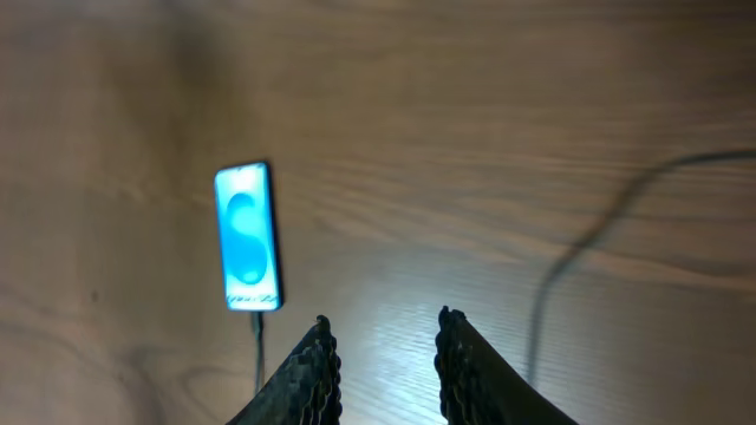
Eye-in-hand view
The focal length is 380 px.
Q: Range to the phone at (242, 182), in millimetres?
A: 414
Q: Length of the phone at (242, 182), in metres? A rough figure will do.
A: 0.16
